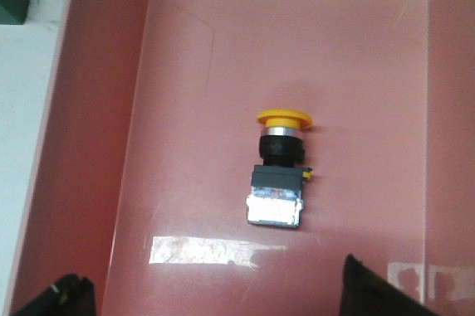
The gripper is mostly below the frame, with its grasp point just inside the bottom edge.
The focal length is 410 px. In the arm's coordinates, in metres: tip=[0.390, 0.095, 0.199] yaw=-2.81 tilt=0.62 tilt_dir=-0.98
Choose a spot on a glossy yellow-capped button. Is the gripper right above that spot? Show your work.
Glossy yellow-capped button: at (278, 116)
Spot straight below the gripper: (263, 293)
Gap right in the image ≈ 0.019 m
Gap up in the image ≈ 0.115 m
Image right, in the arm's axes = (cos(yaw), sin(yaw)) = (cos(-2.81), sin(-2.81)) = (-0.946, -0.326)
Image up, in the arm's axes = (-sin(yaw), cos(yaw)) = (0.326, -0.946)
Move = gap right × image right + gap up × image up = 0.019 × (-0.946, -0.326) + 0.115 × (0.326, -0.946) = (0.020, -0.115) m
Goal = tip + move = (0.390, 0.095) + (0.020, -0.115) = (0.410, -0.020) m
Distance to move = √(0.020² + (-0.115)²) = 0.117 m
Lined up (within 0.02 m)? 0.117 ≥ 0.02, so no
